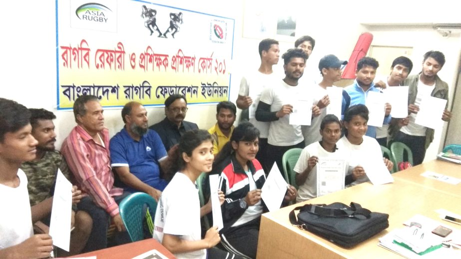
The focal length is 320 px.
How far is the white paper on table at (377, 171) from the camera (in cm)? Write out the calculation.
Edge pixels: (370, 159), (383, 184)
True span ≈ 22.4 cm
Span in pixels = sqrt((383 - 370)^2 + (184 - 159)^2) = 28 px
Distance from the camera = focal length * true span / span in pixels = 320 * 22.4 / 28 = 256.0 cm
